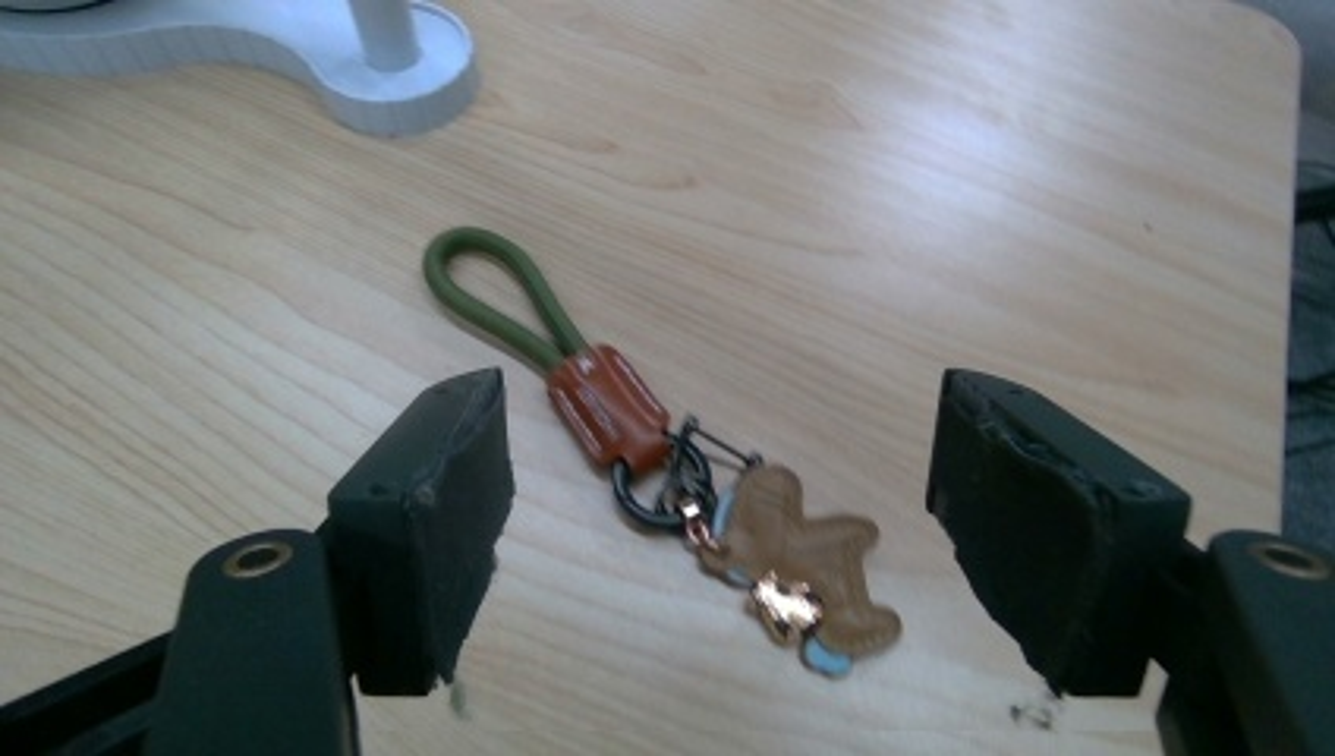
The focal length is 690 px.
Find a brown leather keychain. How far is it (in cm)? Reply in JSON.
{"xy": [782, 555], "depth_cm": 18.4}
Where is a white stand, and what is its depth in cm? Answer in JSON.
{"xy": [382, 55], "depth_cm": 24.2}
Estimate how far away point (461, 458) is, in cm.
7.8
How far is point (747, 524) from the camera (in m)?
0.186
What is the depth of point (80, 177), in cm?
22.9
